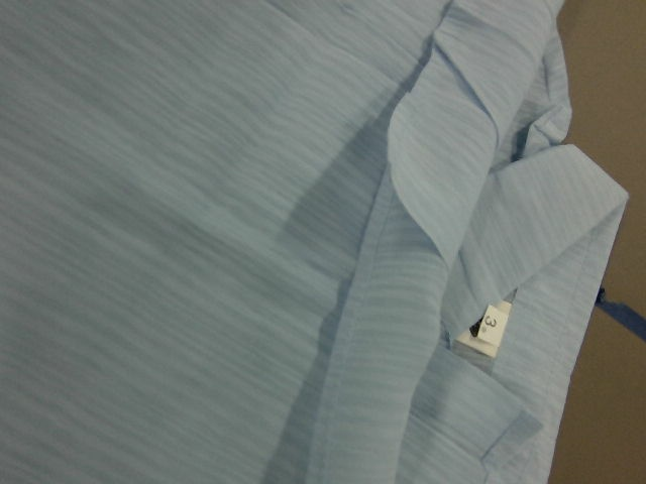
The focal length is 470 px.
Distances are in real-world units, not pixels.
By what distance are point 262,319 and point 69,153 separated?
0.093 meters

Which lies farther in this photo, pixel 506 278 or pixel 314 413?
pixel 506 278

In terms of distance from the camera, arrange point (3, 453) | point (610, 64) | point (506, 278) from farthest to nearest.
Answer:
point (610, 64)
point (506, 278)
point (3, 453)

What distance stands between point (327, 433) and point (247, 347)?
0.044m

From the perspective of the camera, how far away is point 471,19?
0.736 feet

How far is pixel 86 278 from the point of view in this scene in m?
0.163

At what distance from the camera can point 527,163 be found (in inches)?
8.42

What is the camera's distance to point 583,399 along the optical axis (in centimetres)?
20.8

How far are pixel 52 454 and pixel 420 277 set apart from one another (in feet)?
0.464

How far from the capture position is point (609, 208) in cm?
22.2

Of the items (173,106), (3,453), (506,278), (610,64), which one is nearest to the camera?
(3,453)

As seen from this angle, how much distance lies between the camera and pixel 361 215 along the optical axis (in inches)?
7.60

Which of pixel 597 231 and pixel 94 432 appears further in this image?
pixel 597 231

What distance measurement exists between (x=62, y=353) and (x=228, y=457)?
0.222 feet

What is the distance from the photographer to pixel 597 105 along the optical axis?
23.8 centimetres

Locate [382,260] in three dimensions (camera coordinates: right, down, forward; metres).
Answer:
(0.023, 0.008, 0.187)

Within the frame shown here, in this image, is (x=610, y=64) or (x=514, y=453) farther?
(x=610, y=64)

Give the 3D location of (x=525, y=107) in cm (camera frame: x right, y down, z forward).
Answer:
(9.6, -6.4, 22.3)

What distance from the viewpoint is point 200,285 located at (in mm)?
173

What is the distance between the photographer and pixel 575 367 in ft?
0.683

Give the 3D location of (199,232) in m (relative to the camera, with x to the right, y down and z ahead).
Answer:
(-0.047, -0.003, 0.176)

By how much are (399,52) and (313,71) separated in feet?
0.139

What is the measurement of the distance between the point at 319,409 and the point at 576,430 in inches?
4.63
